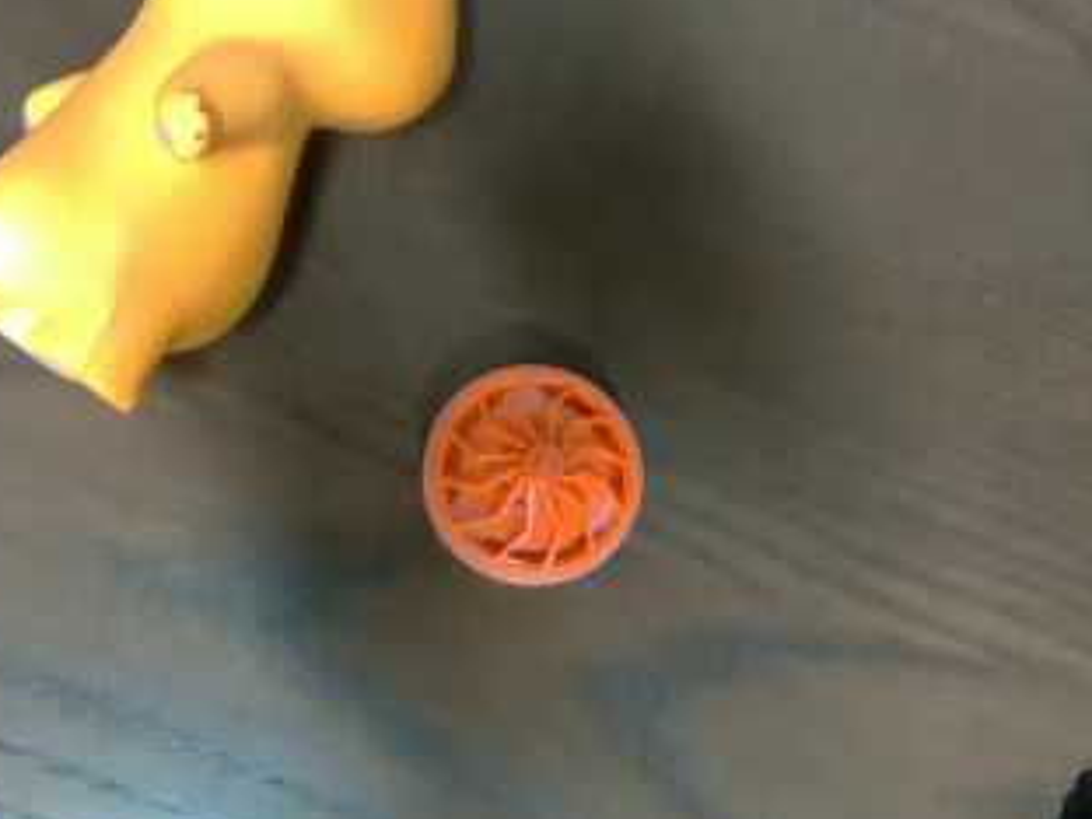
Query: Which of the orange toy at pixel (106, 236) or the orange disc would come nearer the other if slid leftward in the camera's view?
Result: the orange disc
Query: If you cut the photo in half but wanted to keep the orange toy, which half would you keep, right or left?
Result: left
